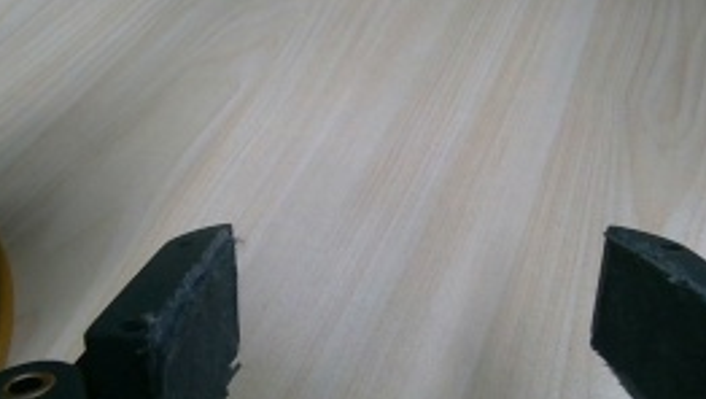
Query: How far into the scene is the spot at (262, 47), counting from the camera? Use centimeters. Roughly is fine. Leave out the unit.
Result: 26
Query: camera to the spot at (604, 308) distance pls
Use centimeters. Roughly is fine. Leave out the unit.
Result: 10
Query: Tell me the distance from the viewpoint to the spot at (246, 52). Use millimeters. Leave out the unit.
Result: 255
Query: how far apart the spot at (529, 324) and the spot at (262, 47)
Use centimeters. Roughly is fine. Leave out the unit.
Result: 16
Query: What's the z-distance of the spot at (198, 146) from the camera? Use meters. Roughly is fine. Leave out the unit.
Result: 0.22
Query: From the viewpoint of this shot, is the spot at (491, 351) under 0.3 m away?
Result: yes
